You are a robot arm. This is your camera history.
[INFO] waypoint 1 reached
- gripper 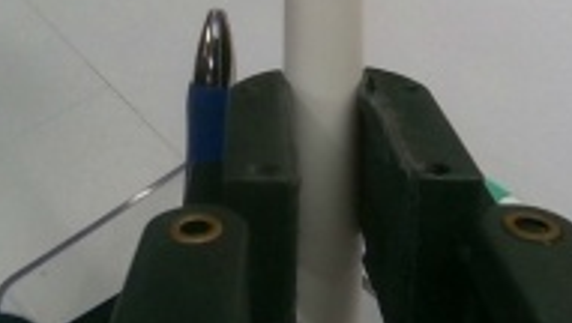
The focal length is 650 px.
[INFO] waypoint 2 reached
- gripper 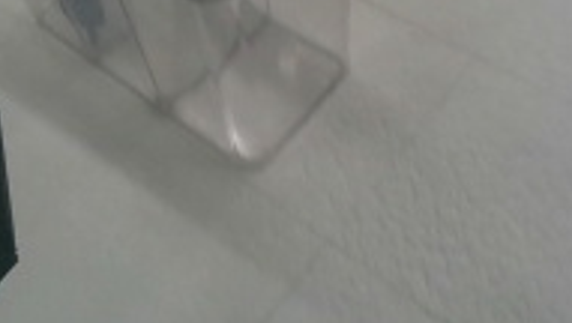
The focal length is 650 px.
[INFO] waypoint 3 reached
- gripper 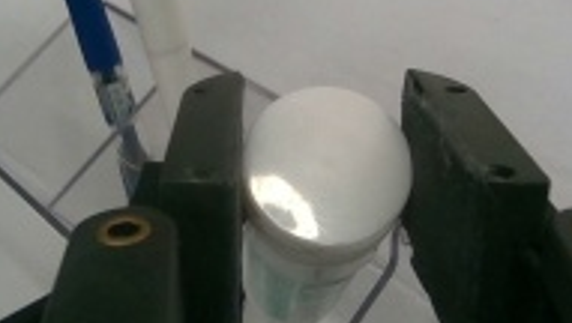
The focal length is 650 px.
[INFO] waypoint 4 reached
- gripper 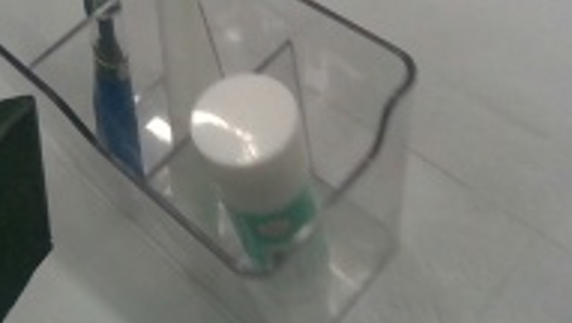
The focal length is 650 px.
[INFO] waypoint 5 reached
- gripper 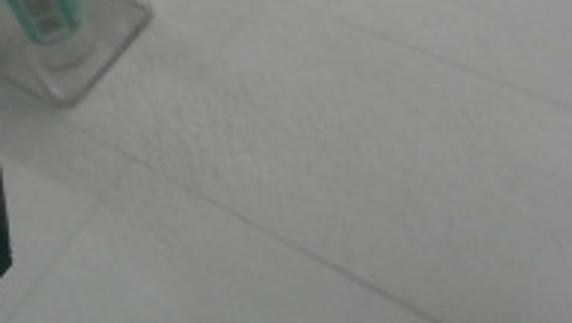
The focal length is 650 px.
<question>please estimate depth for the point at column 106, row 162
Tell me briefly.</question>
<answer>Depth: 233 mm.</answer>
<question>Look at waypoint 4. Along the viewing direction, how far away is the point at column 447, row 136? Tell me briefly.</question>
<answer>The point at column 447, row 136 sits about 250 mm away.</answer>
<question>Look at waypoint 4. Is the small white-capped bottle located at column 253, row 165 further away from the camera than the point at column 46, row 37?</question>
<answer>no</answer>
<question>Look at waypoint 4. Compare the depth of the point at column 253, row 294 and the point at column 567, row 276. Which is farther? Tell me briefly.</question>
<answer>The point at column 567, row 276 is farther.</answer>
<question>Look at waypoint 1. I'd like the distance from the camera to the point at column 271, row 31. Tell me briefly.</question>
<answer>338 mm from the camera.</answer>
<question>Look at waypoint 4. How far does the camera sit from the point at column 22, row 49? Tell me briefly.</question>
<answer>Close to 204 mm.</answer>
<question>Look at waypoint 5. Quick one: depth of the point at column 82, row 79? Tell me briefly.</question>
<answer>Estimated at 244 mm.</answer>
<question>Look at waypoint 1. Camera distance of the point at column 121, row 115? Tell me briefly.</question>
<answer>302 mm, roughly.</answer>
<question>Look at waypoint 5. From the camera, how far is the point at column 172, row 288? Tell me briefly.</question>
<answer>It's 210 mm away.</answer>
